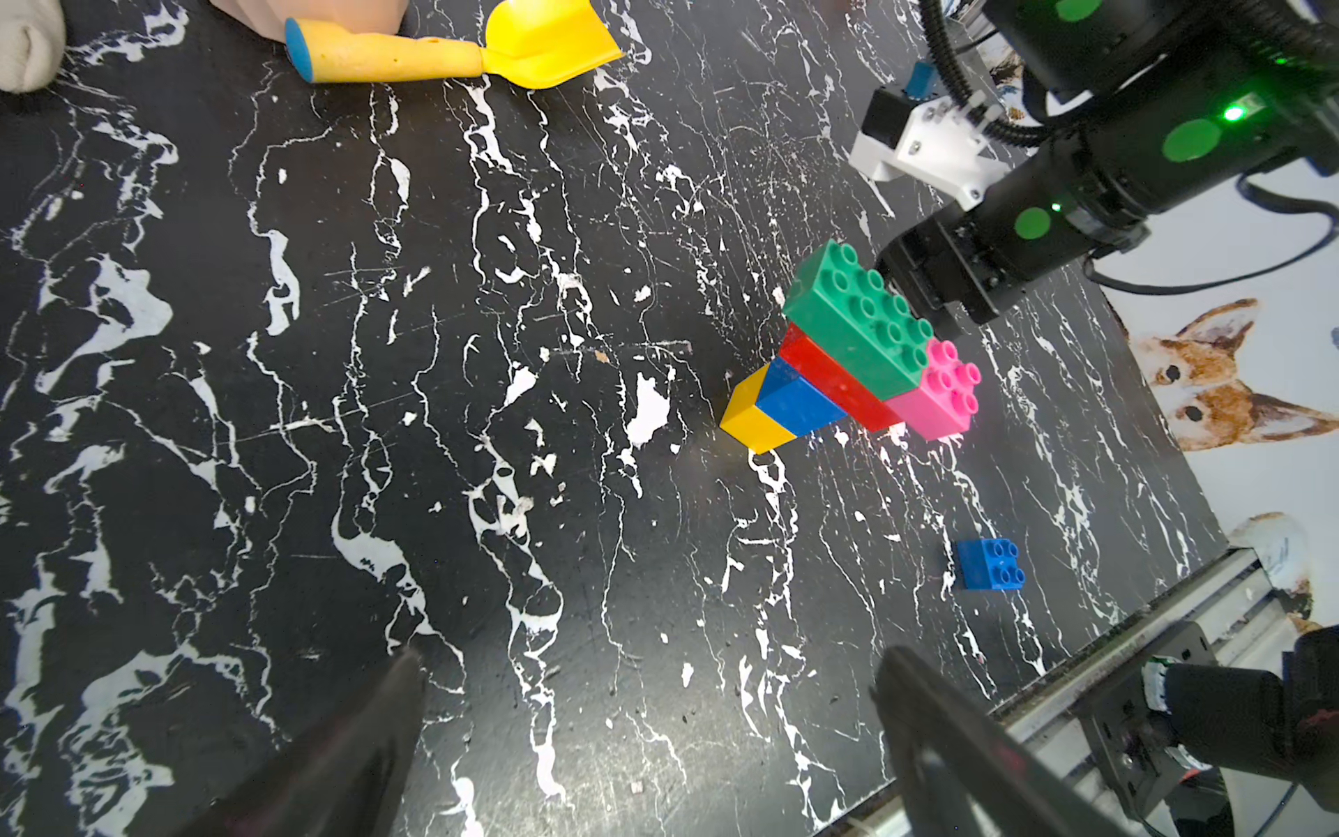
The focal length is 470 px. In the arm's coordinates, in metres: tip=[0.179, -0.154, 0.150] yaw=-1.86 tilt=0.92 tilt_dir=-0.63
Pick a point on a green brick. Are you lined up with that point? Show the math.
Green brick: at (844, 309)
Where the gripper would land if lowered vertically: (530, 638)
Error right in the picture ≈ 0.091 m
Error up in the picture ≈ 0.116 m
Picture right, in the arm's axes = (cos(yaw), sin(yaw)) = (cos(-1.86), sin(-1.86)) = (-0.285, -0.958)
Picture up, in the arm's axes = (-sin(yaw), cos(yaw)) = (0.958, -0.285)
Move = error right × picture right + error up × picture up = 0.091 × (-0.285, -0.958) + 0.116 × (0.958, -0.285) = (0.085, -0.120) m
New position = tip + move = (0.179, -0.154) + (0.085, -0.120) = (0.264, -0.274) m
Length of the move = √(0.085² + (-0.120)²) = 0.147 m
Lined up (within 0.02 m)? 0.147 ≥ 0.02, so no
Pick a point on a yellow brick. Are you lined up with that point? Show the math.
Yellow brick: at (746, 423)
Where the gripper would land if lowered vertically: (530, 638)
Error right in the picture ≈ 0.110 m
Error up in the picture ≈ 0.107 m
Picture right, in the arm's axes = (cos(yaw), sin(yaw)) = (cos(-1.86), sin(-1.86)) = (-0.285, -0.958)
Picture up, in the arm's axes = (-sin(yaw), cos(yaw)) = (0.958, -0.285)
Move = error right × picture right + error up × picture up = 0.110 × (-0.285, -0.958) + 0.107 × (0.958, -0.285) = (0.071, -0.136) m
New position = tip + move = (0.179, -0.154) + (0.071, -0.136) = (0.250, -0.290) m
Length of the move = √(0.071² + (-0.136)²) = 0.153 m
Lined up (within 0.02 m)? 0.153 ≥ 0.02, so no
